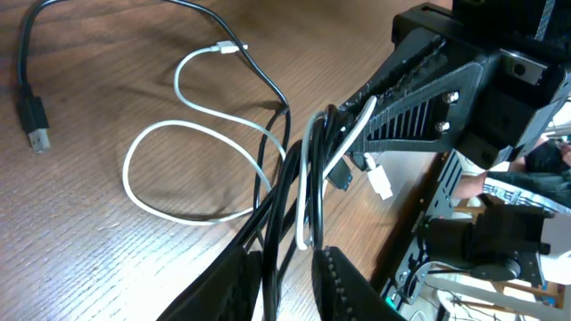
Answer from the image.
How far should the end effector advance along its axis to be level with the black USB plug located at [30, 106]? Still 4.0 inches.
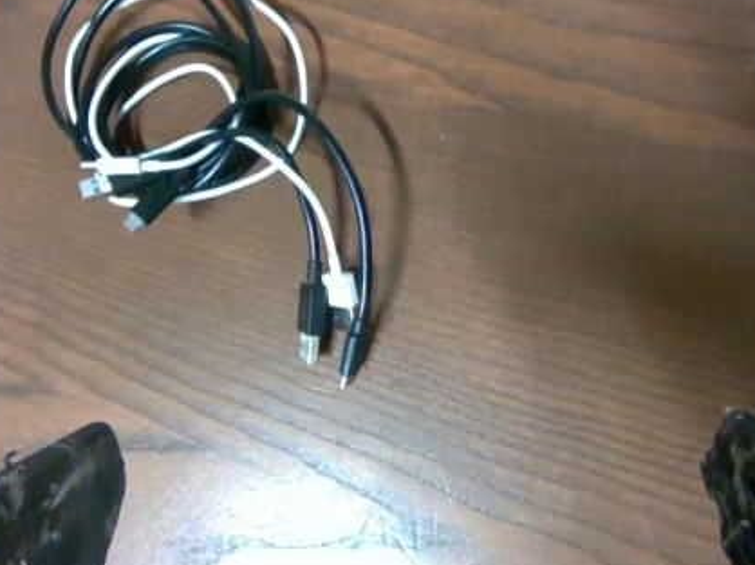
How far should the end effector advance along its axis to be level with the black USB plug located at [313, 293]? Still 5.7 inches.
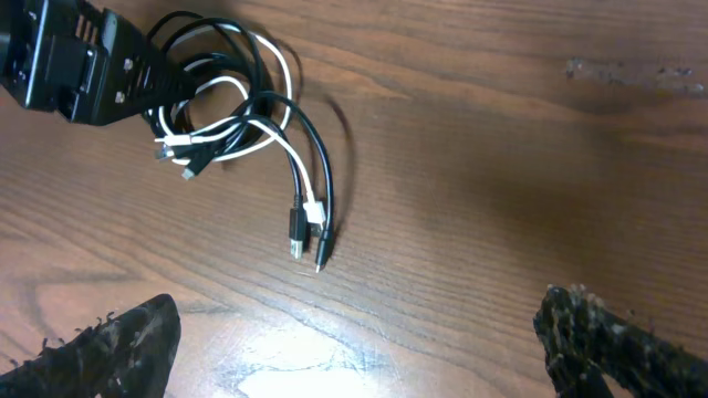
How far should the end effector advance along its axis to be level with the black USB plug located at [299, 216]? Still 5.7 inches.
